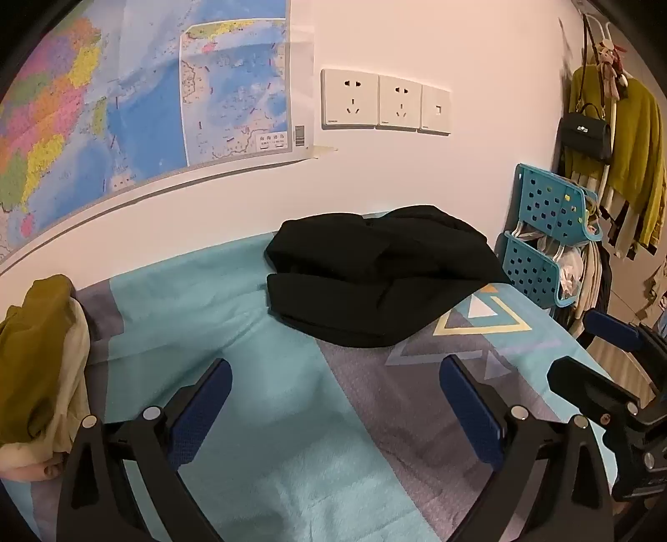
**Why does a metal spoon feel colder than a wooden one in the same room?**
Metal conducts heat away from your hand faster than wood does.

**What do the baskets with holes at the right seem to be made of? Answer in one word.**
Plastic

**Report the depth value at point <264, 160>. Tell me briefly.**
It's about 11.5 inches away.

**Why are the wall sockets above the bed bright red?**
They aren't red; they're white.

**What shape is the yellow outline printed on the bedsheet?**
The yellow outline is a triangle.

